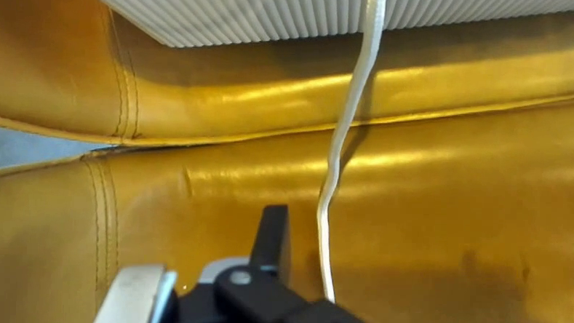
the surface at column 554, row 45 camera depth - 327 mm
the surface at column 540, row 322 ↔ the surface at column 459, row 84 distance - 173 mm
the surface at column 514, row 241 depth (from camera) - 351 mm
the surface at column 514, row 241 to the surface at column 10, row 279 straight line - 301 mm
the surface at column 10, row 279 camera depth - 284 mm
